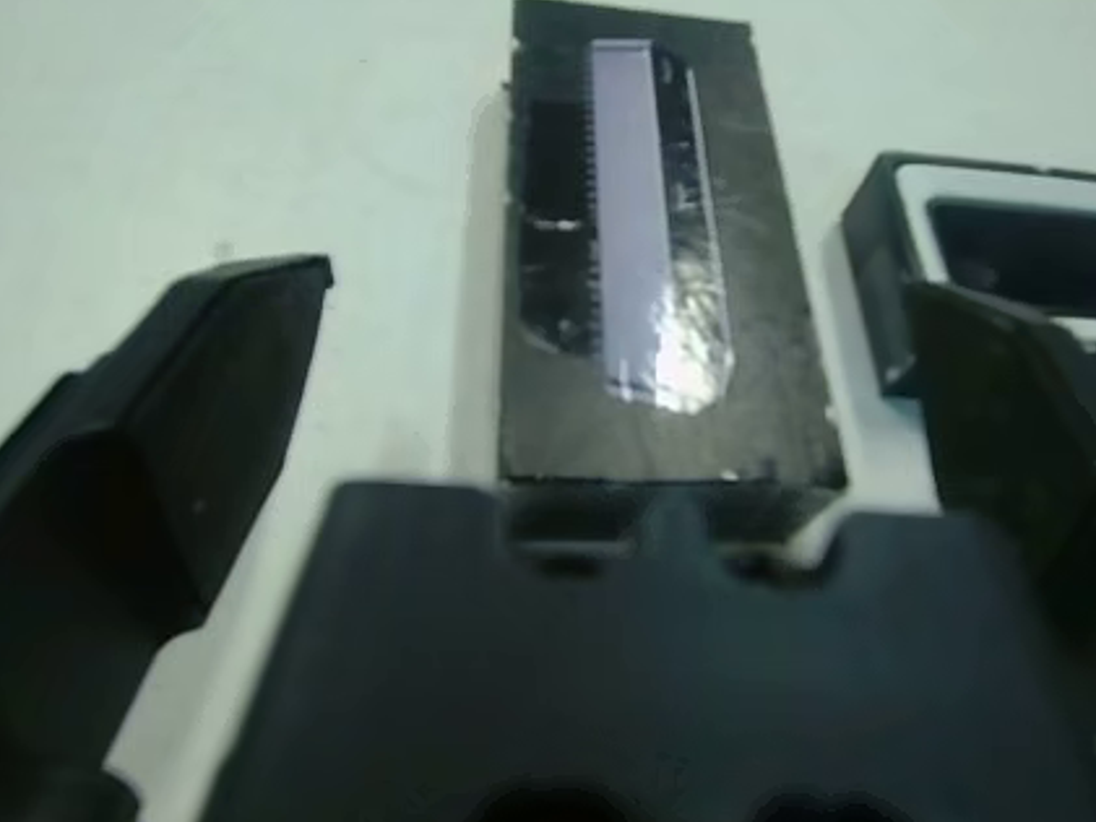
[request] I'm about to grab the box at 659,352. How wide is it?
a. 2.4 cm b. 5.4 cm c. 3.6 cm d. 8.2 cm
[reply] b
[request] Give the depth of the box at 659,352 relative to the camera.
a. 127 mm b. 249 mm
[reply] a
